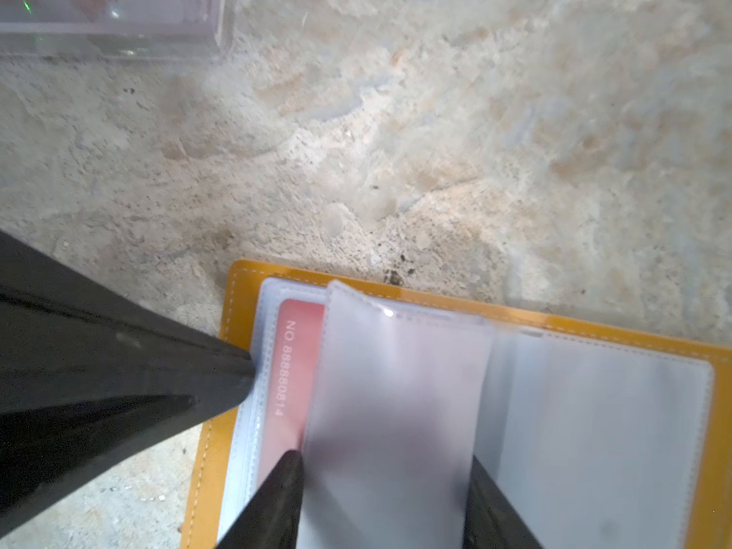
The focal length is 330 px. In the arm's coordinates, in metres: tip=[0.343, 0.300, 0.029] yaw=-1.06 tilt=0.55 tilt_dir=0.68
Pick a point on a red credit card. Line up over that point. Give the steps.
Red credit card: at (296, 348)
Going straight down, the gripper lands at: (369, 470)
Error right in the picture ≈ -0.022 m
Error up in the picture ≈ 0.032 m
Picture right, in the arm's axes = (cos(yaw), sin(yaw)) = (cos(-1.06), sin(-1.06)) = (0.489, -0.872)
Picture up, in the arm's axes = (-sin(yaw), cos(yaw)) = (0.872, 0.489)
Move = error right × picture right + error up × picture up = -0.022 × (0.489, -0.872) + 0.032 × (0.872, 0.489) = (0.017, 0.035) m
Goal = tip + move = (0.343, 0.300) + (0.017, 0.035) = (0.360, 0.335) m
Length of the move = √(0.017² + 0.035²) = 0.039 m
Lined up before the move (within 0.02 m)? 0.039 ≥ 0.02, so no
